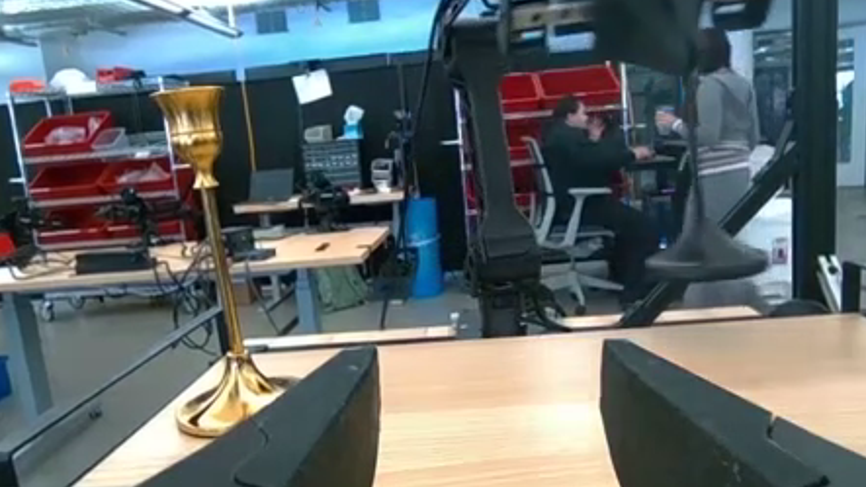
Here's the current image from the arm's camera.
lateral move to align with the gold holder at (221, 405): 11.6 cm to the left.
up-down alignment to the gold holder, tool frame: 11.5 cm down.
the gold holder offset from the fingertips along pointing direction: 16.8 cm.
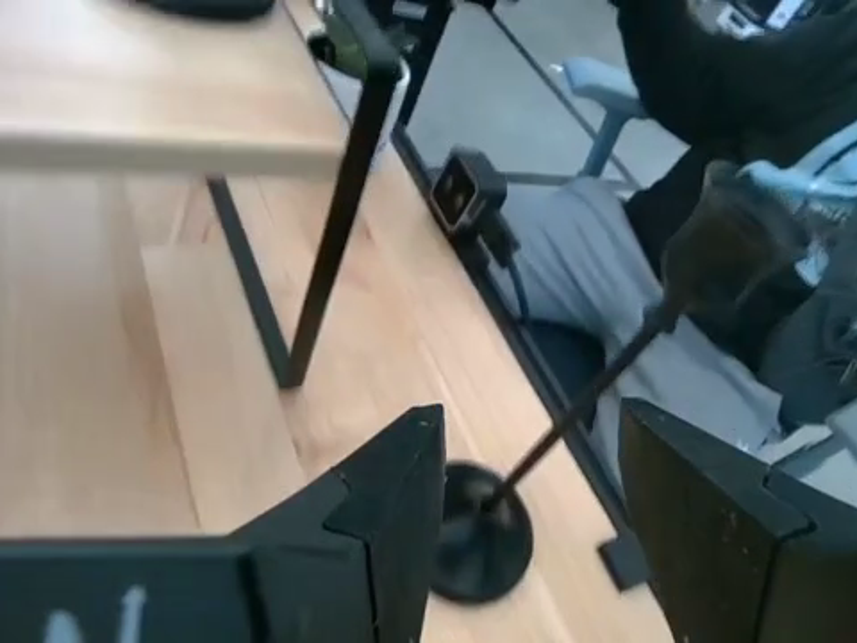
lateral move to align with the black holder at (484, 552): 1.0 cm to the left.
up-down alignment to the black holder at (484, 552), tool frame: 13.5 cm down.
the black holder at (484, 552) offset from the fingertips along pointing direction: 12.0 cm.
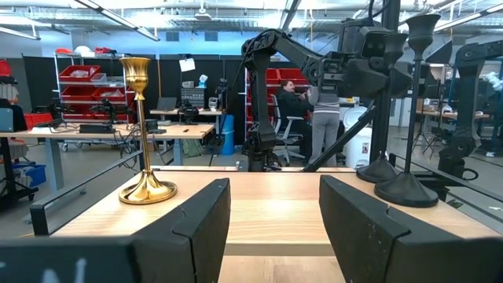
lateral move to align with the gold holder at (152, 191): 12.9 cm to the left.
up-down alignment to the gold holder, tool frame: 9.9 cm down.
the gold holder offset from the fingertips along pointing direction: 16.3 cm.
